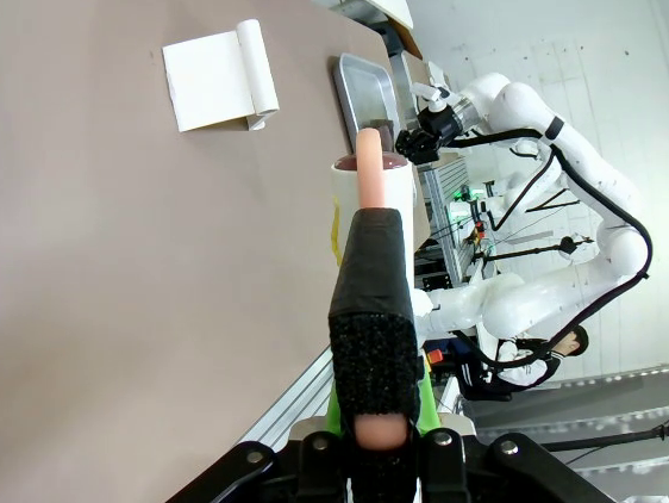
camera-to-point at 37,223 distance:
29 cm.
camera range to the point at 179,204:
43 cm.
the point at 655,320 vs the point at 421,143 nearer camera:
The point at 421,143.
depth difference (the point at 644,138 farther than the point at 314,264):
221 cm.
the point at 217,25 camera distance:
51 cm.
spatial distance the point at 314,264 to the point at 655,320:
404 cm.
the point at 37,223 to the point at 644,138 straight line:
391 cm.
